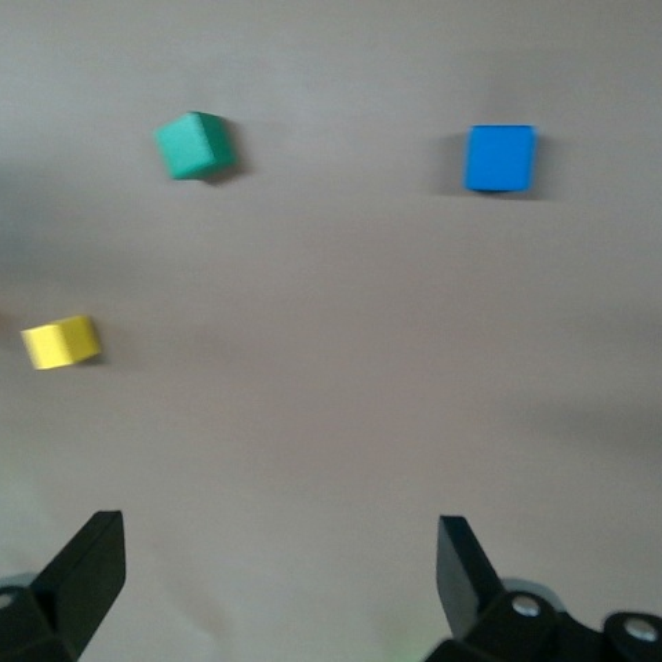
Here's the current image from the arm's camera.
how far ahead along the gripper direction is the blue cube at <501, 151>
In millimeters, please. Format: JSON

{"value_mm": 274}

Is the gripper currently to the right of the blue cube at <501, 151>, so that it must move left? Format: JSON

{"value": false}

